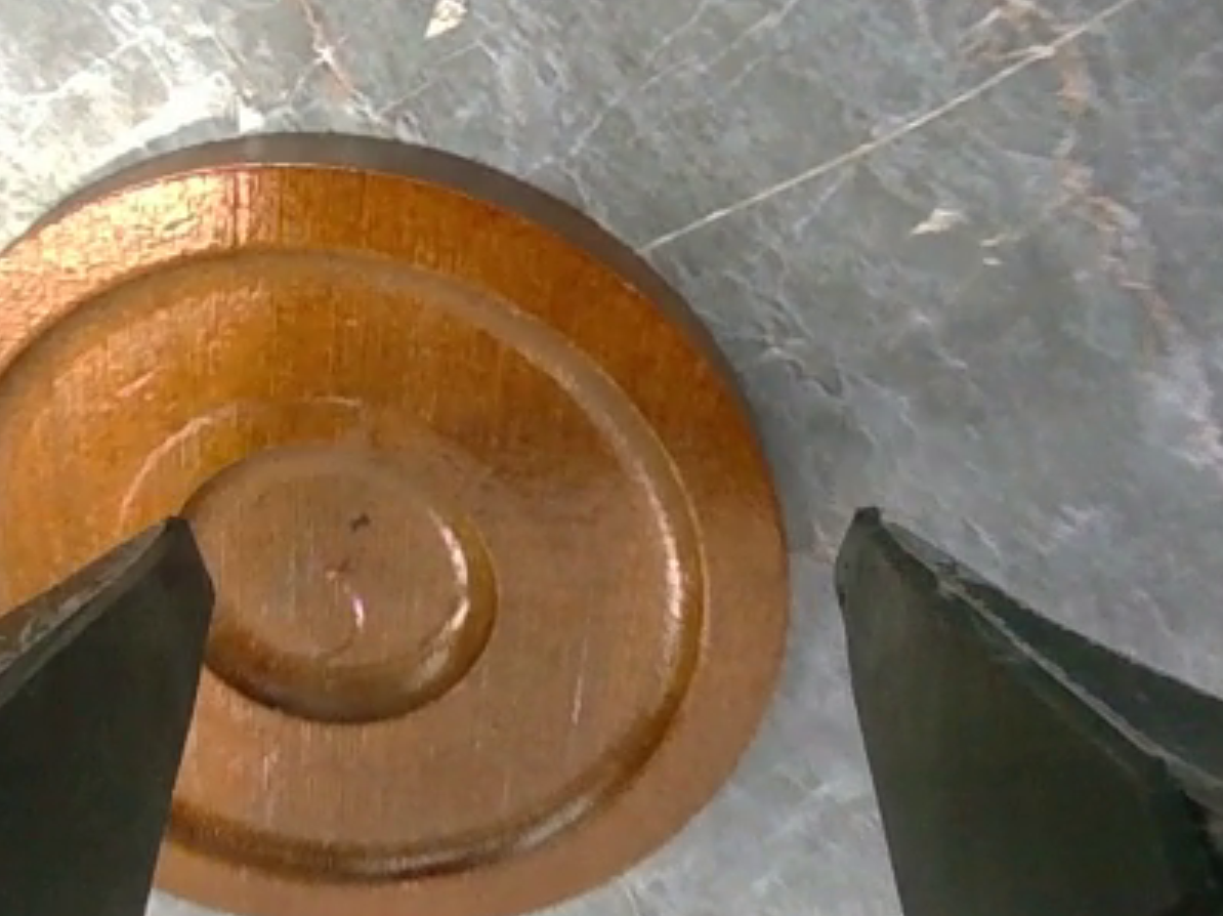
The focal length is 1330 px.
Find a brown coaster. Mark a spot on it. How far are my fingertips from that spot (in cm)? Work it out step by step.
Where the fingertips would meet: at (520, 551), depth ≈ 15.0 cm
Brown coaster: at (318, 348), depth ≈ 15.1 cm
Ahead = object depth - fingertip depth = 15.1 - 15.0 = 0.1 cm
Right of the fingertips ≈ -2.3 cm
Down from the fingertips ≈ -2.3 cm
Straight-line distance = sqrt(ahead^2 + right^2 + down^2) = sqrt(0.1^2 + (-2.3)^2 + (-2.3)^2) = 3.3 cm
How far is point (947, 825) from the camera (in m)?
0.11
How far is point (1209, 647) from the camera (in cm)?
16.9
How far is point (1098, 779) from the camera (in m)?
0.08
